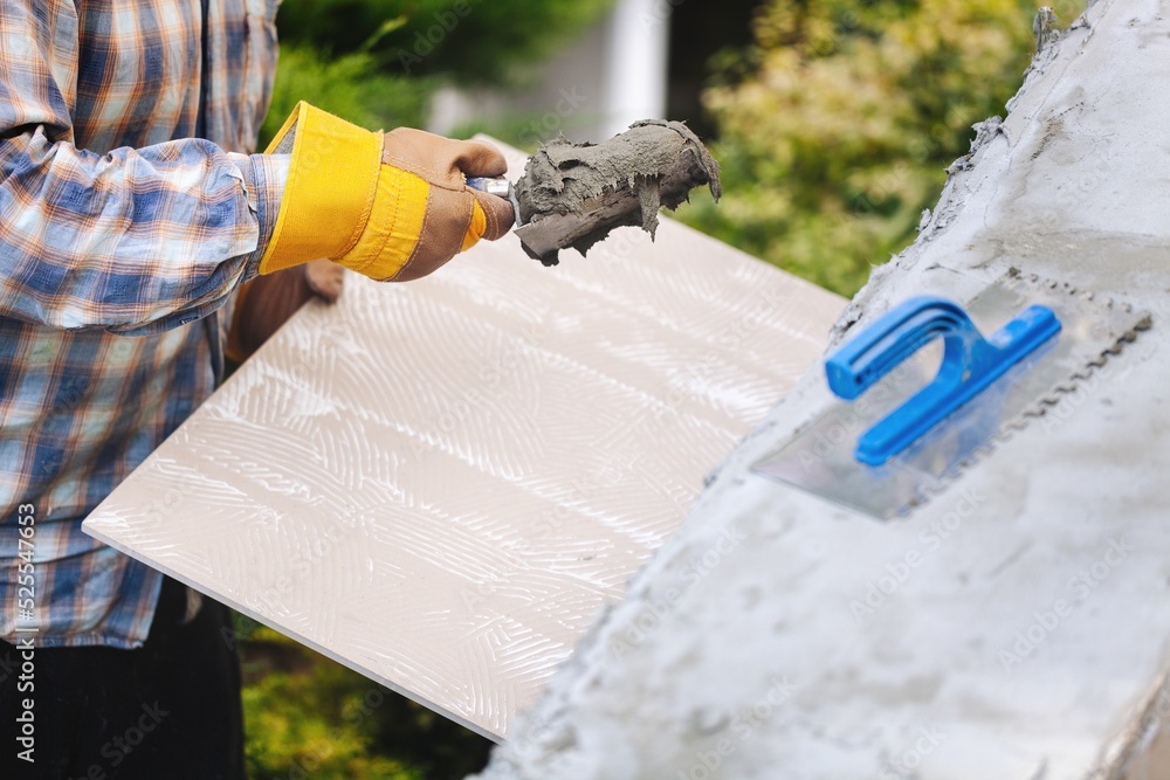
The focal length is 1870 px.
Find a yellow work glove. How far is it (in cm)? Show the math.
Position in the image: (379, 198)
Edge pixels: (286, 193), (510, 205)
Size in pixels = √((510 - 286)² + (205 - 193)²) = 224 px
Physical size ≈ 17.5 cm
Distance = focal length · physical size / size in pixels = 1870 · 17.5 / 224 = 146.1 cm
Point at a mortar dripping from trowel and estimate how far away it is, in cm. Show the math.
Position in the image: (604, 185)
Edge pixels: (517, 213), (709, 152)
Size in pixels = √((709 - 517)² + (213 - 152)²) = 201 px
Physical size ≈ 16.2 cm
Distance = focal length · physical size / size in pixels = 1870 · 16.2 / 201 = 150.7 cm
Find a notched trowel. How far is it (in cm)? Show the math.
Position in the image: (950, 392)
Edge pixels: (778, 480), (1119, 304)
Size in pixels = √((1119 - 778)² + (480 - 304)²) = 384 px
Physical size ≈ 25.4 cm
Distance = focal length · physical size / size in pixels = 1870 · 25.4 / 384 = 123.7 cm
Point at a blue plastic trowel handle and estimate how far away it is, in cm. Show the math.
Position in the image: (954, 371)
Edge pixels: (846, 399), (1052, 312)
Size in pixels = √((1052 - 846)² + (399 - 312)²) = 224 px
Physical size ≈ 14.6 cm
Distance = focal length · physical size / size in pixels = 1870 · 14.6 / 224 = 121.9 cm
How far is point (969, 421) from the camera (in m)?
1.24
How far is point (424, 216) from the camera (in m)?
1.47
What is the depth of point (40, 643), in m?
1.60
